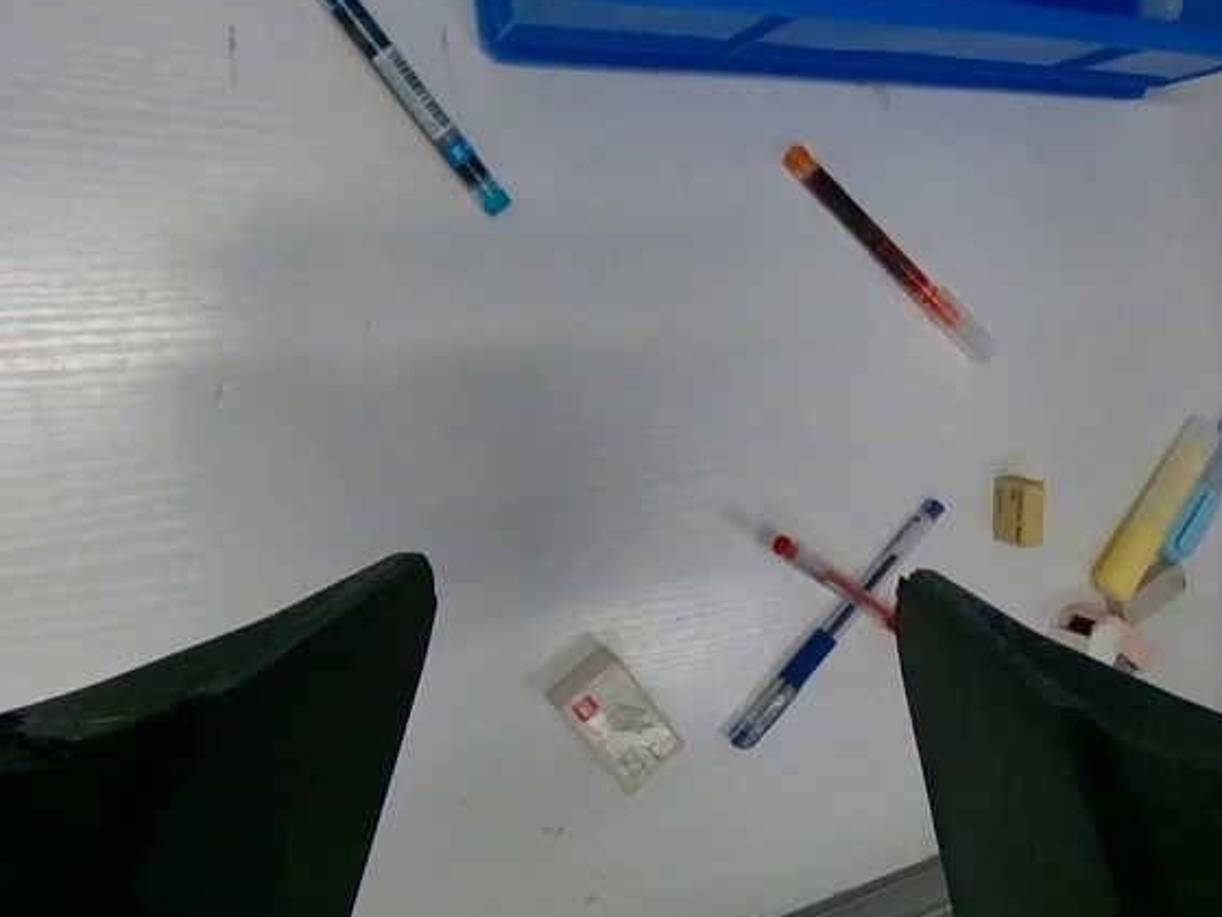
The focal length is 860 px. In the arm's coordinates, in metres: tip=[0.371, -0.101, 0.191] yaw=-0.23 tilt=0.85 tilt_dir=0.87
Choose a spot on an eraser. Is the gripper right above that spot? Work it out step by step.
Eraser: pixel (1015, 494)
Where the gripper would land: (447, 464)
Error right in the image: about 0.271 m
Error up in the image: about -0.027 m
Image right, in the arm's axes = (cos(yaw), sin(yaw)) = (cos(-0.23), sin(-0.23)) = (0.974, -0.228)
Image up, in the arm's axes = (-sin(yaw), cos(yaw)) = (0.228, 0.974)
Move = error right * image right + error up * image up = 0.271 * (0.974, -0.228) + (-0.027) * (0.228, 0.974) = (0.258, -0.088) m
Target = tip + move = (0.371, -0.101) + (0.258, -0.088) = (0.629, -0.189) m
Length of the move = sqrt(0.258^2 + (-0.088)^2) = 0.273 m
Lined up (within 0.02 m)? 0.273 >= 0.02, so no
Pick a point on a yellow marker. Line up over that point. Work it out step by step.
Yellow marker: pixel (1133, 549)
Where the gripper would land: (447, 464)
Error right in the image: about 0.365 m
Error up in the image: about -0.064 m
Image right, in the arm's axes = (cos(yaw), sin(yaw)) = (cos(-0.23), sin(-0.23)) = (0.974, -0.228)
Image up, in the arm's axes = (-sin(yaw), cos(yaw)) = (0.228, 0.974)
Move = error right * image right + error up * image up = 0.365 * (0.974, -0.228) + (-0.064) * (0.228, 0.974) = (0.341, -0.146) m
Target = tip + move = (0.371, -0.101) + (0.341, -0.146) = (0.712, -0.247) m
Length of the move = sqrt(0.341^2 + (-0.146)^2) = 0.371 m
Already lined up (within 0.02 m)? 0.371 >= 0.02, so no
